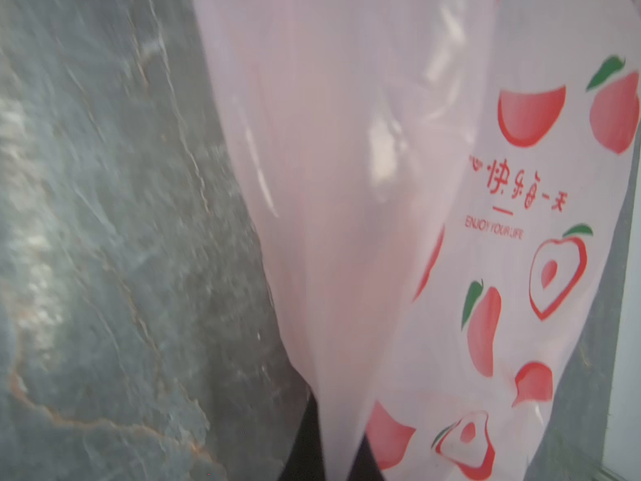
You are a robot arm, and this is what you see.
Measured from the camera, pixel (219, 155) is 135 mm away.
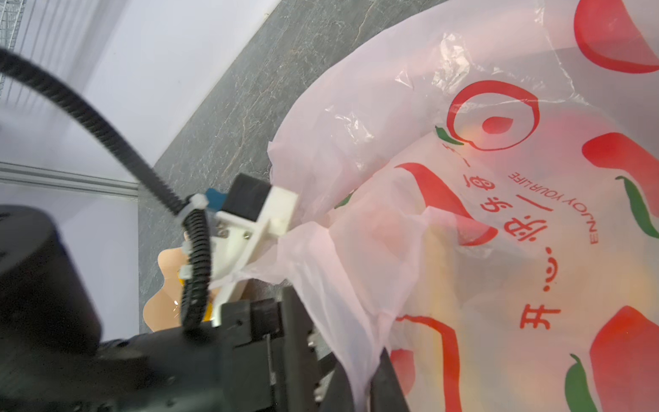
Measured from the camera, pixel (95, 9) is 494 mm away.
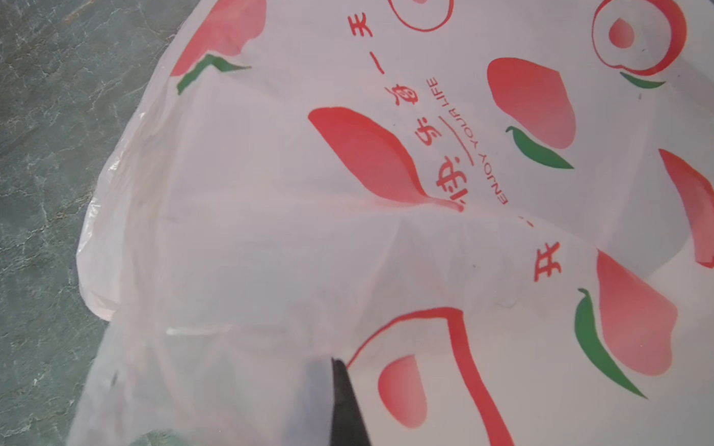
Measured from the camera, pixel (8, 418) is 304 mm away.
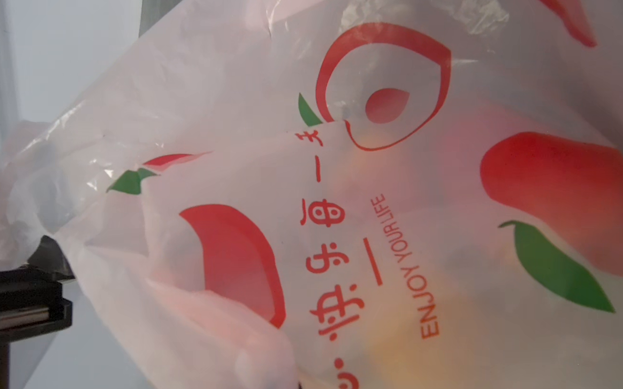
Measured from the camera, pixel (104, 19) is 470 mm away.
